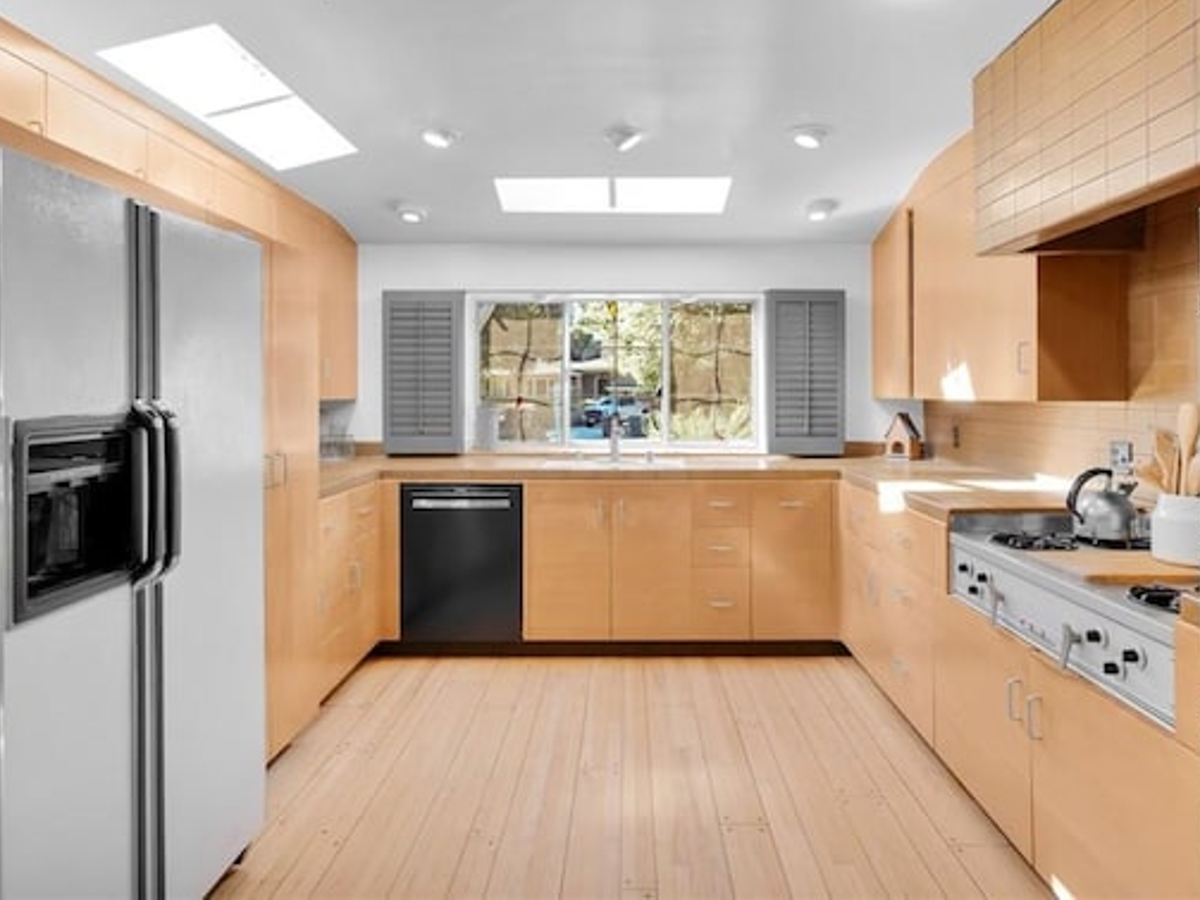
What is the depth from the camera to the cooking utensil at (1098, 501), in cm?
255.3
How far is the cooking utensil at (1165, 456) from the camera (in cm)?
232.8
